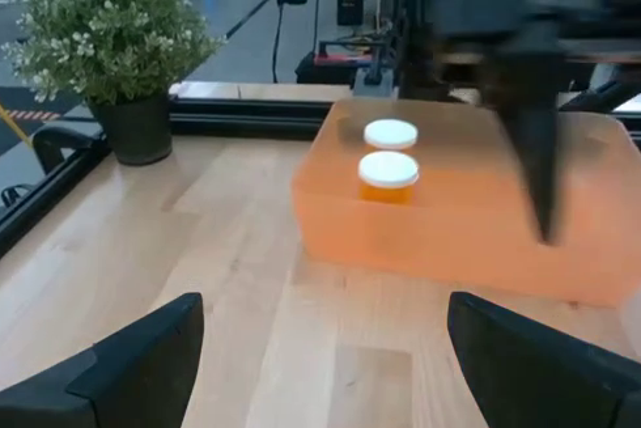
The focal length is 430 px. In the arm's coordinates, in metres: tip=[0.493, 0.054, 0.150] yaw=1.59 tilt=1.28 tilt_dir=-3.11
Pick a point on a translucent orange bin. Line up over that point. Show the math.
Translucent orange bin: at (457, 236)
Spot straight below the gripper: below the image
Gap right in the image ≈ 0.098 m
Gap up in the image ≈ 0.153 m
Image right, in the arm's axes = (cos(yaw), sin(yaw)) = (cos(1.59), sin(1.59)) = (-0.019, 1.000)
Image up, in the arm's axes = (-sin(yaw), cos(yaw)) = (-1.000, -0.019)
Move = gap right * image right + gap up * image up = 0.098 * (-0.019, 1.000) + 0.153 * (-1.000, -0.019) = (-0.155, 0.095) m
New position = tip + move = (0.493, 0.054) + (-0.155, 0.095) = (0.338, 0.149) m
Distance to move = sqrt((-0.155)^2 + 0.095^2) = 0.182 m
Lined up already (within 0.02 m)? 0.182 >= 0.02, so no
